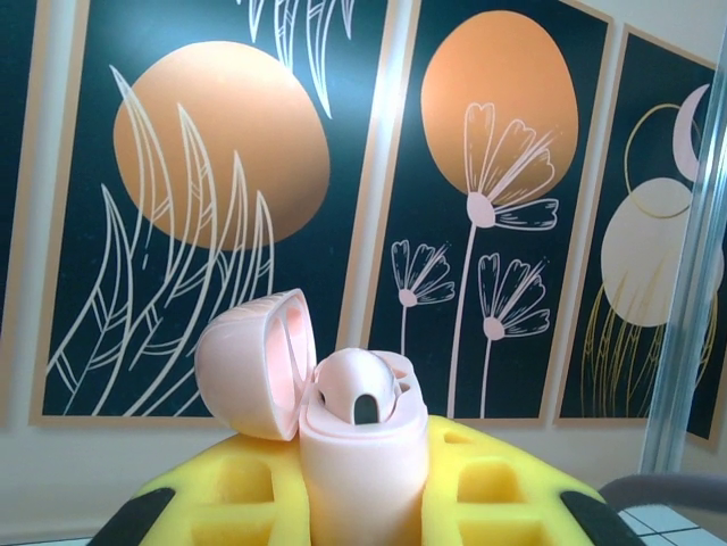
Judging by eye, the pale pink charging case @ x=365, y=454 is 61 mm from the camera.
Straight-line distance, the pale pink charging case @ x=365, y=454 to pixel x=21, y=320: 515 mm.
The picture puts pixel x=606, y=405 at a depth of 751 mm.
